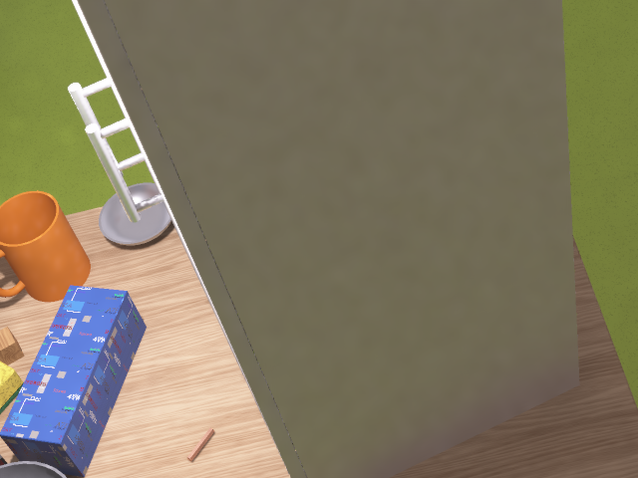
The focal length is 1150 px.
Please tell me the depth of the bowl @ (134,232) as seen from the camera.
a. 1.44 meters
b. 2.36 meters
a. 1.44 meters
Depth estimate for the box @ (75,379), please.
a. 1.85 meters
b. 1.22 meters
b. 1.22 meters
Find the real distance, not the image one, between the bowl @ (134,232) and the box @ (75,379).
a. 0.49 meters
b. 0.27 meters
b. 0.27 meters
